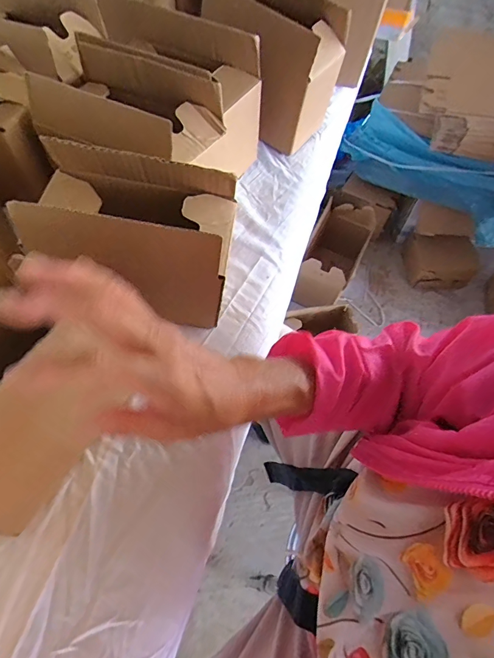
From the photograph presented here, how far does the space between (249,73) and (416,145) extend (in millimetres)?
763

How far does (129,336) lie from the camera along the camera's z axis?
0.21m

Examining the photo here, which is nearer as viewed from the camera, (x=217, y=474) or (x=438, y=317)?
(x=217, y=474)

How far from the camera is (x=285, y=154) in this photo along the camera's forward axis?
0.60m

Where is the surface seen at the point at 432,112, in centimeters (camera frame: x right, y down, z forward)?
(47.1, -54.8, 100.5)

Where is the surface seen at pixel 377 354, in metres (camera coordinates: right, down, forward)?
(0.111, 0.022, 0.337)

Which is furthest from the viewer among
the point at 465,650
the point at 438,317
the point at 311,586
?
the point at 438,317

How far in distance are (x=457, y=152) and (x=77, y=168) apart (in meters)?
1.02

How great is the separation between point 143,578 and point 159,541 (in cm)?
3.0

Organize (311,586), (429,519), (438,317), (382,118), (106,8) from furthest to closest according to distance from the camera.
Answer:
(438,317) > (382,118) > (106,8) > (311,586) > (429,519)

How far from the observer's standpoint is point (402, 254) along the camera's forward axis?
1.29 metres

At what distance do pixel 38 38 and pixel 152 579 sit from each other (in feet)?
1.82

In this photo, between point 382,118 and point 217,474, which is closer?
point 217,474

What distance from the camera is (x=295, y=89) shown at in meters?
0.51

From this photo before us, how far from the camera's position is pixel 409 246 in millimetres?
1273

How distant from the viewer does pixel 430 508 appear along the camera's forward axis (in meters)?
0.26

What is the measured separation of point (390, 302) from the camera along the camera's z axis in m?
1.32

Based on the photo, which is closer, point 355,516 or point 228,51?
point 355,516

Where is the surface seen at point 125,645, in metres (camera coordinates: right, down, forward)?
(-0.099, 0.258, 0.324)

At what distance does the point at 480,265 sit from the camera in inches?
51.76

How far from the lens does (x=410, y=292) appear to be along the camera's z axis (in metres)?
1.32

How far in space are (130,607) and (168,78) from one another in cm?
49.5

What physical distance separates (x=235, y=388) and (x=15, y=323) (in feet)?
0.42
